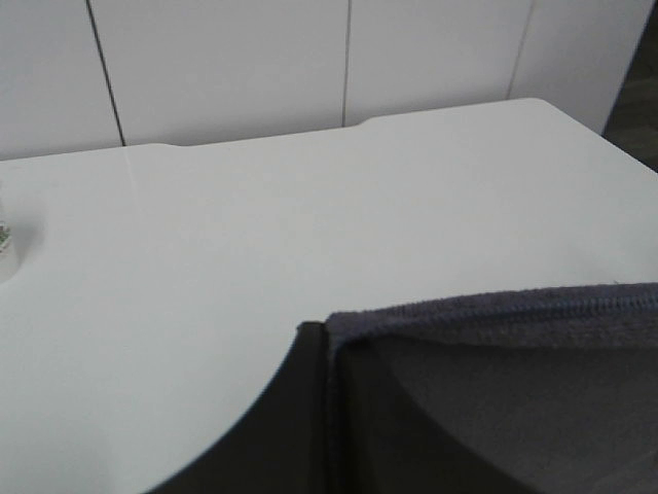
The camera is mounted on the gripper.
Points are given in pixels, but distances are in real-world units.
what is distance between pixel (601, 167) and pixel (115, 353)
Tell me briefly.
809mm
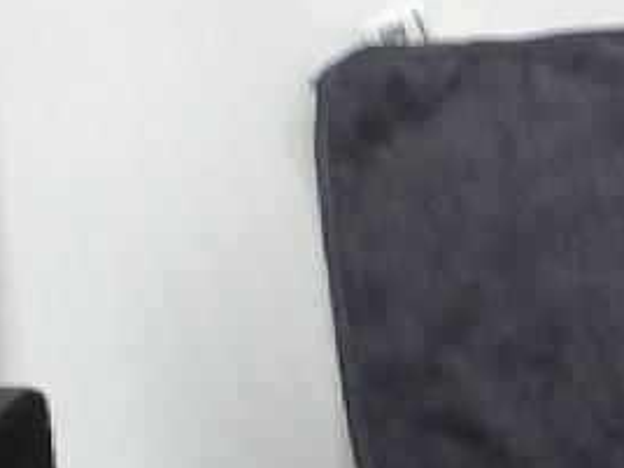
what is distance between pixel (187, 394) and pixel (91, 403)
Tell me briefly.
29mm
